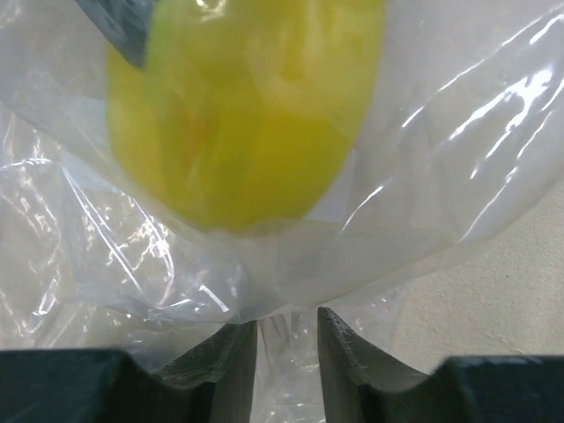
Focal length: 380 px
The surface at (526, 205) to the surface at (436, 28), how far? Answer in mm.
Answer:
84 mm
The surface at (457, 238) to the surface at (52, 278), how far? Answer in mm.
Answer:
182 mm
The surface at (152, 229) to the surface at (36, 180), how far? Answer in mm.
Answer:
55 mm
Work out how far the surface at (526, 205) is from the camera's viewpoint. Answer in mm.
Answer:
161 mm
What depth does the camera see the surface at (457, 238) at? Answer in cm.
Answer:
16.4 cm
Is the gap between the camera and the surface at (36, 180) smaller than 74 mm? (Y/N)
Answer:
N
